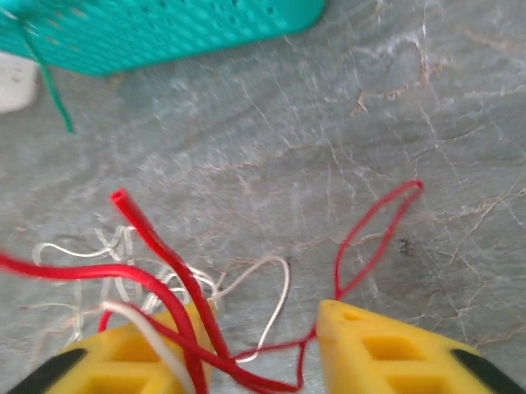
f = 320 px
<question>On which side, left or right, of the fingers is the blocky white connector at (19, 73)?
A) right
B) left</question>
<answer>B</answer>
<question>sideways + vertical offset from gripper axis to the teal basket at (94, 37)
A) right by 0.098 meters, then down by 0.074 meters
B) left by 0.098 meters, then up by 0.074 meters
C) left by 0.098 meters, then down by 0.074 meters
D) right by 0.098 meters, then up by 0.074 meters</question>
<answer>B</answer>
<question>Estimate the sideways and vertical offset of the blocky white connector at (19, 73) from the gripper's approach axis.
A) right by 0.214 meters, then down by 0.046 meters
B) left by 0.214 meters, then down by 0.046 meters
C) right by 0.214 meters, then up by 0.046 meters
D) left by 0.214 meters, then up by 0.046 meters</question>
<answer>D</answer>
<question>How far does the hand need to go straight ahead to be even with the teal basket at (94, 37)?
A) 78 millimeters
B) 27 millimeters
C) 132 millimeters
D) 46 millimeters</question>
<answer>C</answer>
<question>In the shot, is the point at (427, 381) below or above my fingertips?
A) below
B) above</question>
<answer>A</answer>
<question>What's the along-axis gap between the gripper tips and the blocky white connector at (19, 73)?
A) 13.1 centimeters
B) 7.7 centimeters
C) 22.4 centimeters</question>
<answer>C</answer>
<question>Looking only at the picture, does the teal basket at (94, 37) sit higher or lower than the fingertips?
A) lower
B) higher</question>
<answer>B</answer>
